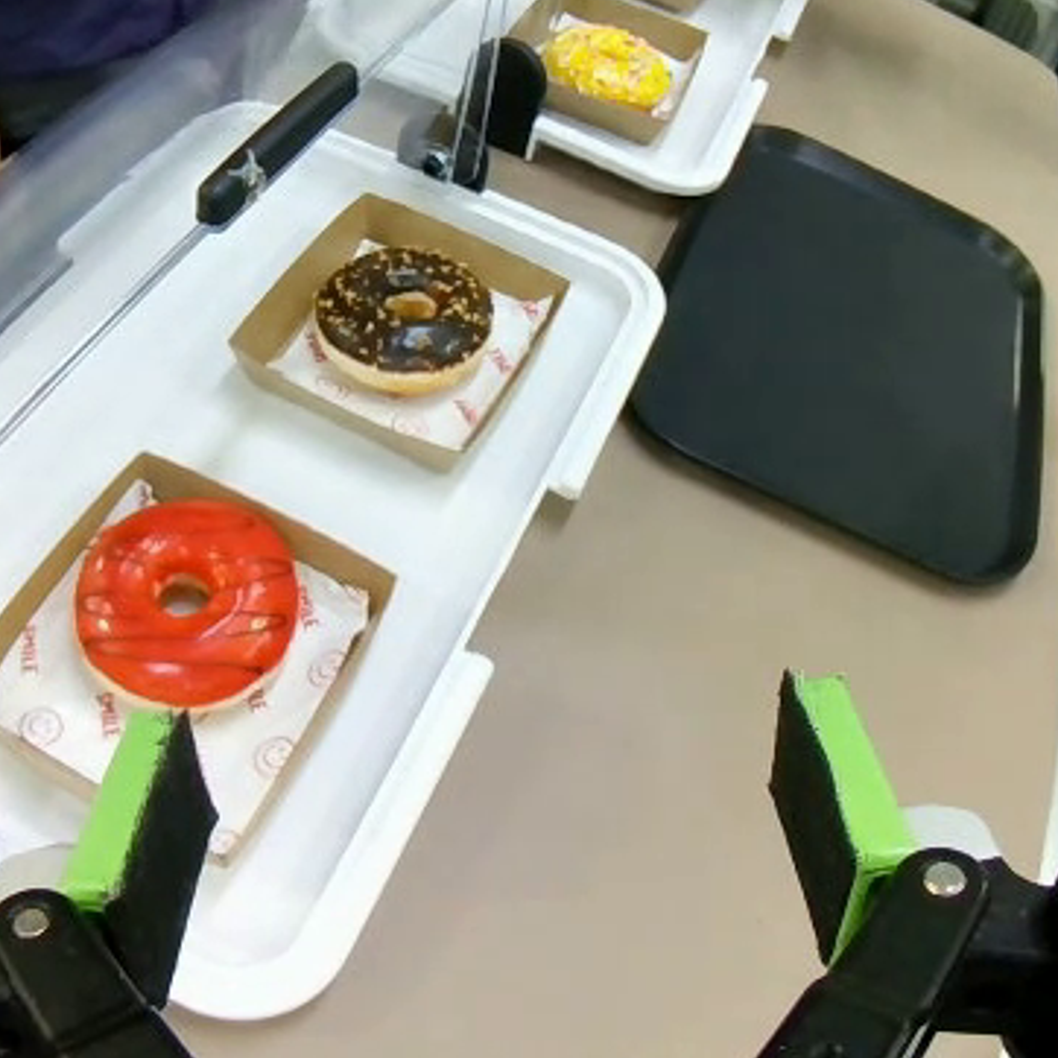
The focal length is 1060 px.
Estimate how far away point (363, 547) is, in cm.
48.0
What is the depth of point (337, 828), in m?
0.394
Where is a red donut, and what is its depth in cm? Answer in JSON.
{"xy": [211, 553], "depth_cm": 43.0}
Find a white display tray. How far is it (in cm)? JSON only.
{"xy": [159, 387], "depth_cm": 52.3}
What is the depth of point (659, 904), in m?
0.395
